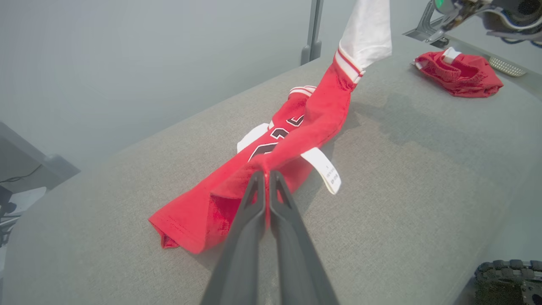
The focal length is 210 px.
Can you tell how far the point at <491, 196> is from the camera (inches)?
Answer:
Around 12.1 in.
Could you work out the distance between the point at <114, 277> and the point at <382, 90> (inches)?
Answer:
Around 21.9 in.
In this image, which is closer: the point at <441, 55> or the point at <114, 277>?
Answer:
The point at <114, 277>.
Distance of the point at <313, 225> relative to the point at <181, 245> (inches)?
Answer:
Around 6.5 in.
Find the distance between the point at <382, 90> and the camera. Use inches.
Answer:
Around 17.5 in.
Please verify whether the lens is less than 4.2 in from the point at <181, 245>. Reply YES or NO.
Answer:
NO.
Which is more close to camera, the point at <313, 225> or the point at <283, 99>?
Answer:
The point at <313, 225>.
